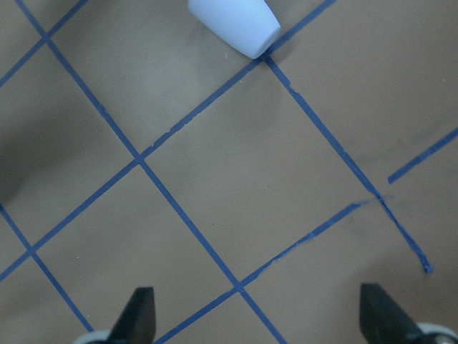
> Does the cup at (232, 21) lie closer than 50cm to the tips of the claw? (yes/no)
Yes
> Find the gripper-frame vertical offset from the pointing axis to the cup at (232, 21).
21.5cm up
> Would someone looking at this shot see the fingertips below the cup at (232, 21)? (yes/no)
Yes
